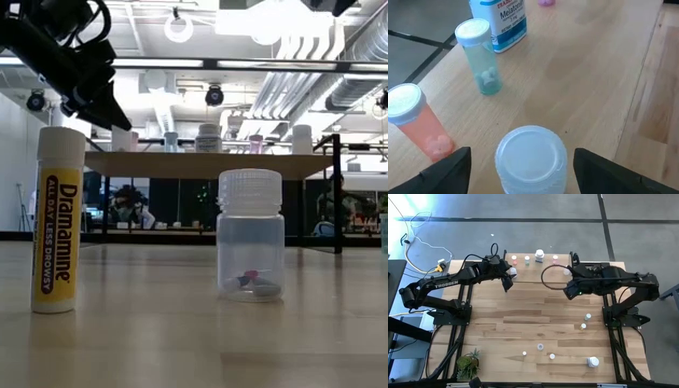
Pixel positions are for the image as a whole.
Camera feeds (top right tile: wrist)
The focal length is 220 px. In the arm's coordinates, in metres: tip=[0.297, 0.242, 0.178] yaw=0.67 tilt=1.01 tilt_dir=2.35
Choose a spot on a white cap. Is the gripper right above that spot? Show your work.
White cap: at (531, 172)
Where the gripper would land: (527, 158)
Error right in the image ≈ 0.002 m
Error up in the image ≈ -0.015 m
Image right, in the arm's axes = (cos(yaw), sin(yaw)) = (cos(0.67), sin(0.67)) = (0.784, 0.621)
Image up, in the arm's axes = (-sin(yaw), cos(yaw)) = (-0.621, 0.784)
Move = error right · image right + error up · image up = 0.002 · (0.784, 0.621) + (-0.015) · (-0.621, 0.784) = (0.011, -0.011) m
New position = tip + move = (0.297, 0.242) + (0.011, -0.011) = (0.308, 0.231) m
Length of the move = √(0.011² + (-0.011)²) = 0.016 m
Lined up (within 0.02 m)? 0.016 < 0.02, so yes
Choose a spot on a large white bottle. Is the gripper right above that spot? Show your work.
Large white bottle: at (502, 24)
Where the gripper would land: (527, 158)
Error right in the image ≈ -0.017 m
Error up in the image ≈ 0.150 m
Image right, in the arm's axes = (cos(yaw), sin(yaw)) = (cos(0.67), sin(0.67)) = (0.784, 0.621)
Image up, in the arm's axes = (-sin(yaw), cos(yaw)) = (-0.621, 0.784)
Move = error right · image right + error up · image up = -0.017 · (0.784, 0.621) + 0.150 · (-0.621, 0.784) = (-0.106, 0.107) m
New position = tip + move = (0.297, 0.242) + (-0.106, 0.107) = (0.191, 0.349) m
Length of the move = √((-0.106)² + 0.107²) = 0.151 m
Lined up (within 0.02 m)? 0.151 ≥ 0.02, so no
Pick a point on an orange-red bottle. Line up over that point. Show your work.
Orange-red bottle: at (416, 123)
Where the gripper would land: (527, 158)
Error right in the image ≈ -0.065 m
Error up in the image ≈ 0.026 m
Image right, in the arm's axes = (cos(yaw), sin(yaw)) = (cos(0.67), sin(0.67)) = (0.784, 0.621)
Image up, in the arm's axes = (-sin(yaw), cos(yaw)) = (-0.621, 0.784)
Move = error right · image right + error up · image up = -0.065 · (0.784, 0.621) + 0.026 · (-0.621, 0.784) = (-0.067, -0.020) m
New position = tip + move = (0.297, 0.242) + (-0.067, -0.020) = (0.230, 0.222) m
Length of the move = √((-0.067)² + (-0.020)²) = 0.070 m
Lined up to begin with (within 0.02 m)? 0.070 ≥ 0.02, so no
